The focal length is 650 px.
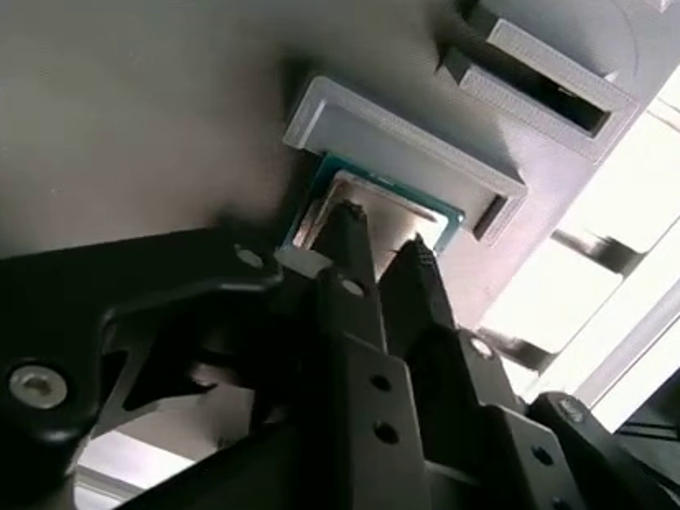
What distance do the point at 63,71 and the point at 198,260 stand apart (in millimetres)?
81

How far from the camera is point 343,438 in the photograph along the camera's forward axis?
3.05 inches

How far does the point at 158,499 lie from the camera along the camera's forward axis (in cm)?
6.7

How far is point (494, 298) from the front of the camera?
185mm

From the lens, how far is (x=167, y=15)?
15.1 centimetres

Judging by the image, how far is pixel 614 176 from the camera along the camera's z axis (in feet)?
0.574

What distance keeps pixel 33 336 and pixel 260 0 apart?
0.102m

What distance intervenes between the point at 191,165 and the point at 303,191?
1.15 inches

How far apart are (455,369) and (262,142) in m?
0.079

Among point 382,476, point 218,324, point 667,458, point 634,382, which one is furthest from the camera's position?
point 667,458

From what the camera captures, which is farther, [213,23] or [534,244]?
[534,244]

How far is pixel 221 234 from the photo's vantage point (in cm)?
11.6

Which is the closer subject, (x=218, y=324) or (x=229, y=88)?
(x=218, y=324)

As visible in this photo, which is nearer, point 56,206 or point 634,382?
point 56,206

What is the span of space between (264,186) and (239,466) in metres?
0.104

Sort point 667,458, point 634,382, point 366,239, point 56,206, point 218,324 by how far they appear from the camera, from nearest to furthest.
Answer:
point 218,324, point 366,239, point 56,206, point 634,382, point 667,458

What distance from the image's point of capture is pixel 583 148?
14.1 centimetres

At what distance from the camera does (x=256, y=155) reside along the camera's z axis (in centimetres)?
16.6

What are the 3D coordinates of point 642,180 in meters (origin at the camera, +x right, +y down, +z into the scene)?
(0.080, -0.020, 0.176)

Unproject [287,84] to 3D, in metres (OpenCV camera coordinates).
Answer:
(-0.013, -0.041, 0.158)

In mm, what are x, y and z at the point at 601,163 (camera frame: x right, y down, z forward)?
(66, -23, 166)

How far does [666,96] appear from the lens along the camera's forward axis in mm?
166

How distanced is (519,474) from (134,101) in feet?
0.409
